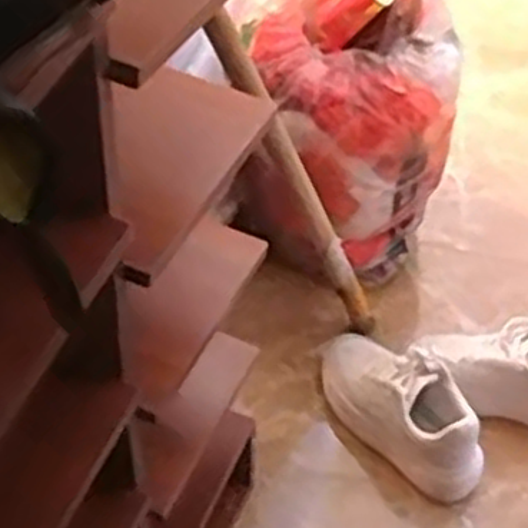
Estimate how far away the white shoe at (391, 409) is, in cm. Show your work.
Opposite edges: (323, 348), (480, 481)
Physical size across the line of sight ≈ 22.6 cm
Size in the image = √((480 − 323)² + (481 − 348)²) = 206 px
Focal length ≈ 960 px
Depth = focal length × physical size ÷ size in the image = 960 × 22.6 ÷ 206 = 105.3 cm
